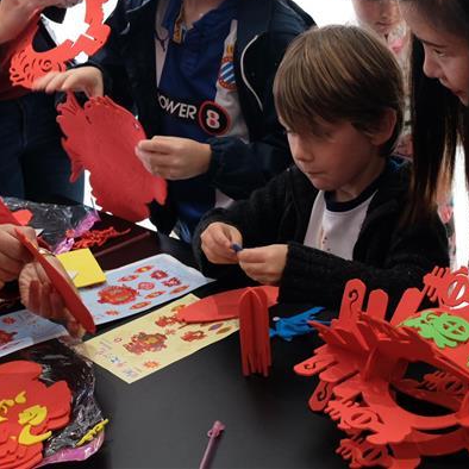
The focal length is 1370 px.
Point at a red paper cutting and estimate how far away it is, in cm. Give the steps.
Position in the image: (110, 156)
Edge pixels: (70, 93), (147, 217)
Span in pixels = √((147 - 70)² + (217 - 93)²) = 146 px
Actual span ≈ 20.4 cm
Depth = focal length × actual span / span in pixels = 1370 × 20.4 / 146 = 191.4 cm
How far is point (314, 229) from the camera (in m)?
1.759
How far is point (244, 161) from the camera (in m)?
1.862
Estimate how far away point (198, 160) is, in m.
1.835
